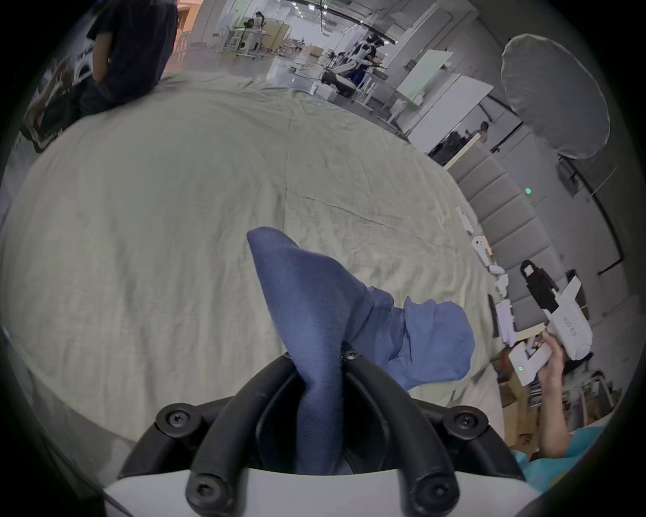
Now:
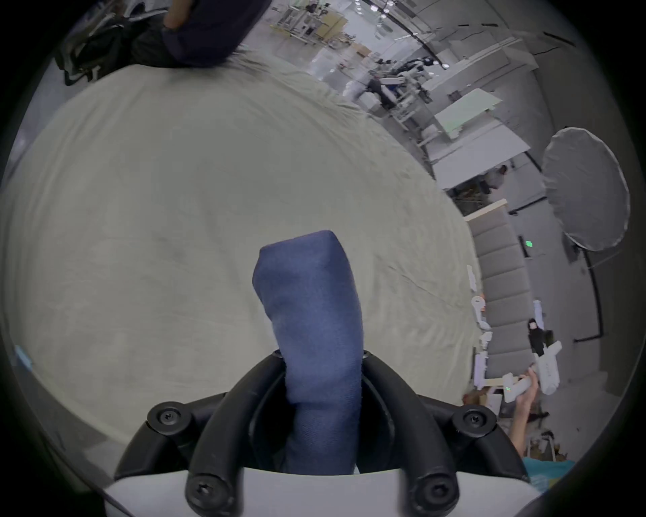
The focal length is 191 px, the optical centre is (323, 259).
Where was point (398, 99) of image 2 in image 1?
[357, 85]
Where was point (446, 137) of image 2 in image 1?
[413, 106]
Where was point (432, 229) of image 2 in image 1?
[374, 162]
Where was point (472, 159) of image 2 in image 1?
[442, 117]
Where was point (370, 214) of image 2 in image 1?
[264, 149]
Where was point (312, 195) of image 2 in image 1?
[195, 148]
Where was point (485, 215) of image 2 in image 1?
[464, 156]
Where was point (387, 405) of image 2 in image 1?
on the gripper
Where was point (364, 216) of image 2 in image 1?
[253, 152]
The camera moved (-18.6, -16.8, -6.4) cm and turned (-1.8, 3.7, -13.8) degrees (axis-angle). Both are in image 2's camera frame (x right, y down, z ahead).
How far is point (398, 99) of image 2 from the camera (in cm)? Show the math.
Match in image 1: (357, 85)
Lens distortion: too large to triangulate
Depth by eye ≈ 277.6 cm
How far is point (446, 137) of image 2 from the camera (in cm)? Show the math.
Match in image 1: (413, 106)
Lens distortion: too large to triangulate
Depth by eye ≈ 284.7 cm
